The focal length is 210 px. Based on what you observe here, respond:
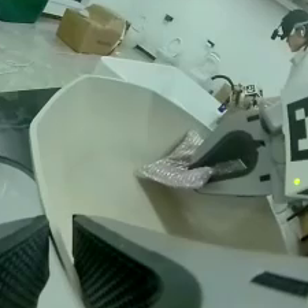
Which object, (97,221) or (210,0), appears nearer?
(97,221)

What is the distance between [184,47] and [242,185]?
470.2cm

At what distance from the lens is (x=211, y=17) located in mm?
3893

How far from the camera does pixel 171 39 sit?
433.4 cm

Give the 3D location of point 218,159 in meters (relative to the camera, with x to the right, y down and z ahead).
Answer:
(0.084, 0.008, 0.293)

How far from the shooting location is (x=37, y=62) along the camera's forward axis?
5.490 feet

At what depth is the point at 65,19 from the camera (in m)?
2.286

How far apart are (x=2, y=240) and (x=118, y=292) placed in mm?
53

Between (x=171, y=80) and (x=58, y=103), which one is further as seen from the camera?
(x=171, y=80)

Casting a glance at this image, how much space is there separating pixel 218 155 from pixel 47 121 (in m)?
0.221

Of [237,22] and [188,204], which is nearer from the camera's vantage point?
[188,204]

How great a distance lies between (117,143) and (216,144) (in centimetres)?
12.7

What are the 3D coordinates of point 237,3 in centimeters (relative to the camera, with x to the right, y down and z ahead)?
(186.6, -272.3, 362.7)

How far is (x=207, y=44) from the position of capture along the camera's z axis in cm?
412.9

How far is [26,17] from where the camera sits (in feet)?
6.865

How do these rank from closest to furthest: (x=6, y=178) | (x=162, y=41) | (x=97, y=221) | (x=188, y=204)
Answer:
(x=97, y=221), (x=6, y=178), (x=188, y=204), (x=162, y=41)

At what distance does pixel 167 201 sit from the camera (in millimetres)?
307

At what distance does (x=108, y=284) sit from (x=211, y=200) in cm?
23.9

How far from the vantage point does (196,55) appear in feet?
14.104

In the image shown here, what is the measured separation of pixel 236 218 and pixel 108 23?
2.981 metres

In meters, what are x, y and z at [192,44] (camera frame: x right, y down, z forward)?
(0.940, -2.223, 4.242)

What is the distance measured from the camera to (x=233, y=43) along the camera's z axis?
396.0 centimetres

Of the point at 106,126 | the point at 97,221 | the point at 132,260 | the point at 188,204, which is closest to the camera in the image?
the point at 132,260
